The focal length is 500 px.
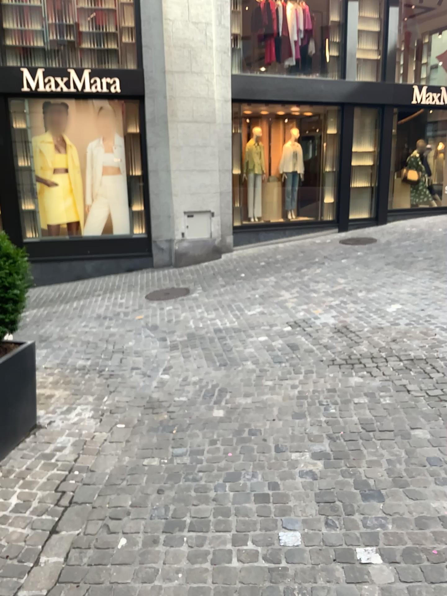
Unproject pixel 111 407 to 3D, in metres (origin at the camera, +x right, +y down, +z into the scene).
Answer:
(-0.82, 0.86, 3.69)

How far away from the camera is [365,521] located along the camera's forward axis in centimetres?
219

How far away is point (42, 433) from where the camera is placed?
323 cm

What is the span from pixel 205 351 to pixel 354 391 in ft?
5.52

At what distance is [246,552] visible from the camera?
2082 millimetres

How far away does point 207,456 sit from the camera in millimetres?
2891

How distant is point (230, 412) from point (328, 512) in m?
1.29

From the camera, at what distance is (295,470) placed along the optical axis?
2.66m

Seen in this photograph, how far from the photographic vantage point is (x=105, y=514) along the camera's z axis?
2.43 metres

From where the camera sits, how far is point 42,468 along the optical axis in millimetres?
2828

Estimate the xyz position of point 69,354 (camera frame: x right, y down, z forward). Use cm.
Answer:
(-149, 61, 484)

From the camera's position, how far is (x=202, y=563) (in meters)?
2.05

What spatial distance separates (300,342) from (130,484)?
259 centimetres

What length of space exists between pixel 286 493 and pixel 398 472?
599 millimetres

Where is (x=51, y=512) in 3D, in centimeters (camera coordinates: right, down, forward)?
(-85, 109, 245)

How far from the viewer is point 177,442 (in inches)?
122

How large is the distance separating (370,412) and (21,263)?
2407mm
